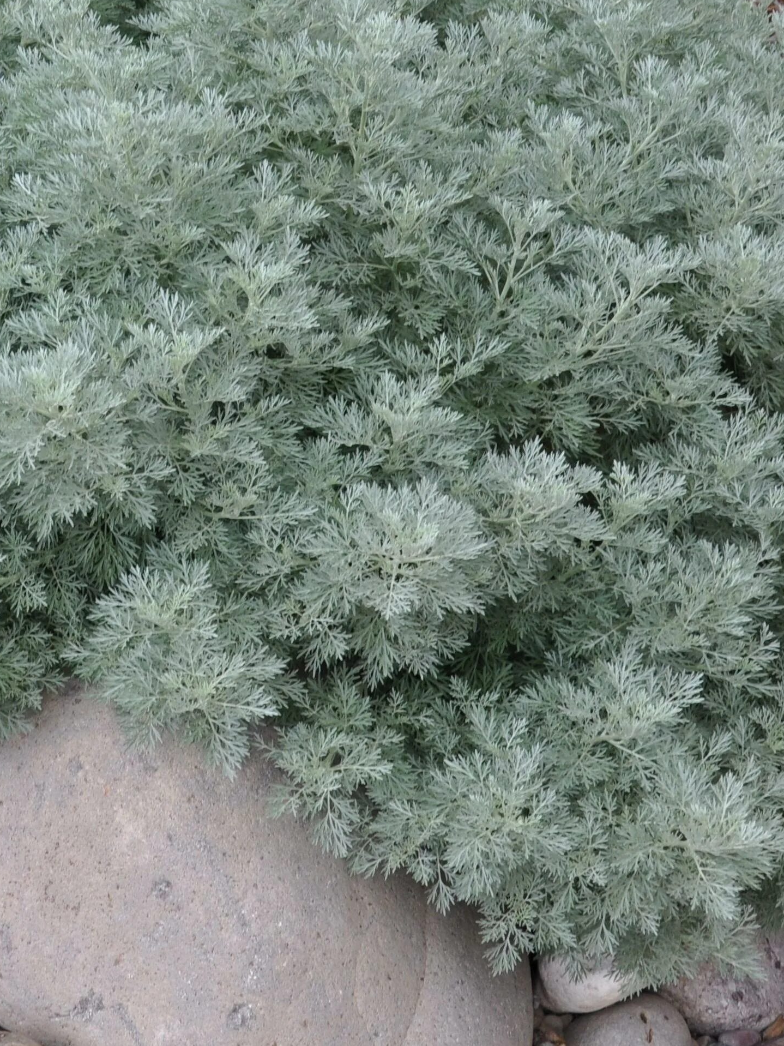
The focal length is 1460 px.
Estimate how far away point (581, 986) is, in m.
2.314
